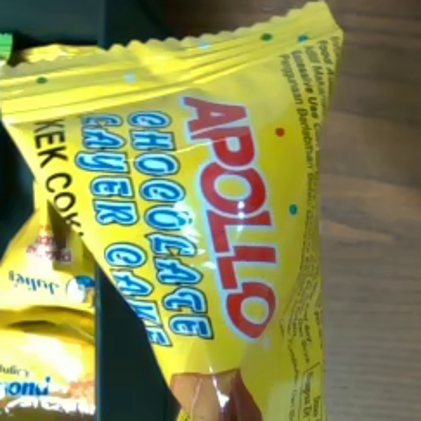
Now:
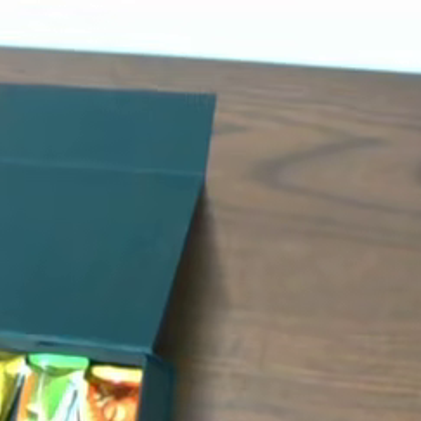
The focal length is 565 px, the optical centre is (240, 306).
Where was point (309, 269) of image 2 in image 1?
out of view
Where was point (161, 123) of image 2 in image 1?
out of view
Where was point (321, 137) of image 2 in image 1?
out of view
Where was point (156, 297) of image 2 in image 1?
out of view
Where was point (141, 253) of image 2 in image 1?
out of view
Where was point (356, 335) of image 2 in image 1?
out of view
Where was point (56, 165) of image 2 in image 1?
out of view
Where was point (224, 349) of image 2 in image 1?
out of view
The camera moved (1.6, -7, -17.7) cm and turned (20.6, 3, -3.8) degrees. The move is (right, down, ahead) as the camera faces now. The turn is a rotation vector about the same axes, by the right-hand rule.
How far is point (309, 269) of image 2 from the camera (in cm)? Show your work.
In image 1: out of view, so can't triangulate
Estimated depth ≈ 44.8 cm
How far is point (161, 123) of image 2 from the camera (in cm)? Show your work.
In image 1: out of view, so can't triangulate
Estimated depth ≈ 48.7 cm
